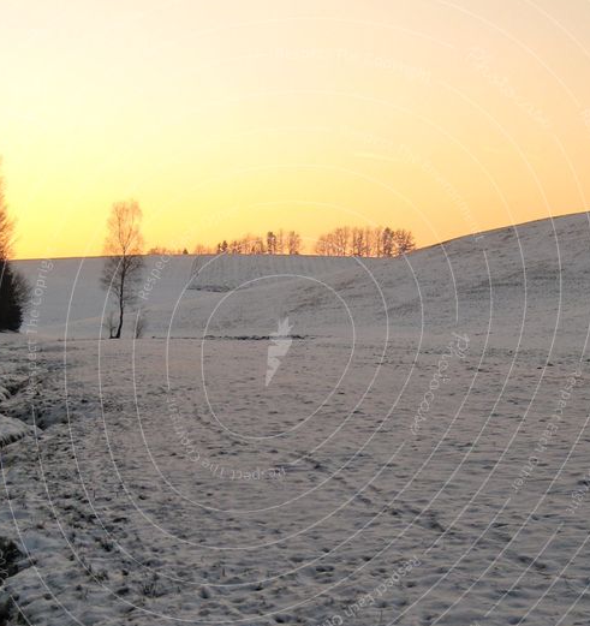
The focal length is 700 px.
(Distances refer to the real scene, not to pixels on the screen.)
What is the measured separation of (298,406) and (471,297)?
3772 centimetres

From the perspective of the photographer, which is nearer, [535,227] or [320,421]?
[320,421]

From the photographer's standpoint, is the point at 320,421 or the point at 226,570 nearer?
the point at 226,570

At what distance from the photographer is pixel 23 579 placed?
31.3ft

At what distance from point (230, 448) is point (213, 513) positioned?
13.1ft

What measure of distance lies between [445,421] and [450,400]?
2630 millimetres

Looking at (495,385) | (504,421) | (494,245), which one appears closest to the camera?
(504,421)

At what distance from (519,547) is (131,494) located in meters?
6.95

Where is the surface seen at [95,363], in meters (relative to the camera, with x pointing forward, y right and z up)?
(31.70, -9.07, -2.33)

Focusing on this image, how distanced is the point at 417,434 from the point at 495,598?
26.6ft

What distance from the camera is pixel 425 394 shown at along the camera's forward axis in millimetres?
21273

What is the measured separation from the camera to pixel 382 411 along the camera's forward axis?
19199mm

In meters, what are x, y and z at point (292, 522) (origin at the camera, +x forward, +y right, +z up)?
(11.33, -0.04, -3.45)

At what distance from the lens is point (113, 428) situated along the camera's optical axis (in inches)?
720

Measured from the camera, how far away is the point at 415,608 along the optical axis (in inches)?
322

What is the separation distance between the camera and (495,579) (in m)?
8.87

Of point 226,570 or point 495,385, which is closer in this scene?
point 226,570

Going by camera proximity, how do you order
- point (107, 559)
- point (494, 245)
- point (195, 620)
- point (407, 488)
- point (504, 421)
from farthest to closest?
point (494, 245) > point (504, 421) > point (407, 488) > point (107, 559) > point (195, 620)

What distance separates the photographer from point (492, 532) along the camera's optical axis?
10368 mm

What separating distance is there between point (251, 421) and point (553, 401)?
814 cm

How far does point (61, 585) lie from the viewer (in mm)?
9205

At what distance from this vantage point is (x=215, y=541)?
10653mm

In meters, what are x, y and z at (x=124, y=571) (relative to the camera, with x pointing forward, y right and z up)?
(9.58, -2.41, -3.65)
